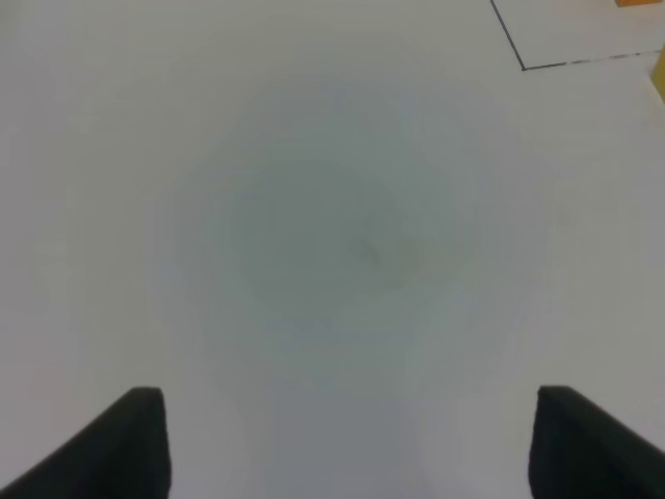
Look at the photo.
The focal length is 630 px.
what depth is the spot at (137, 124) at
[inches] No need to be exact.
Close to 20 inches.

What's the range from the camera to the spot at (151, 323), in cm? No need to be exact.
I'd estimate 40 centimeters.

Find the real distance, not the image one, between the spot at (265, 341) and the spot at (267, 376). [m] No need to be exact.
Looks like 0.02 meters.

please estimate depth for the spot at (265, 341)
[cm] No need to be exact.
It's roughly 39 centimeters from the lens.

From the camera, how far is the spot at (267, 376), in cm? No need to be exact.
38 centimeters or so.

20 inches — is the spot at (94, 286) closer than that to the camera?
Yes.

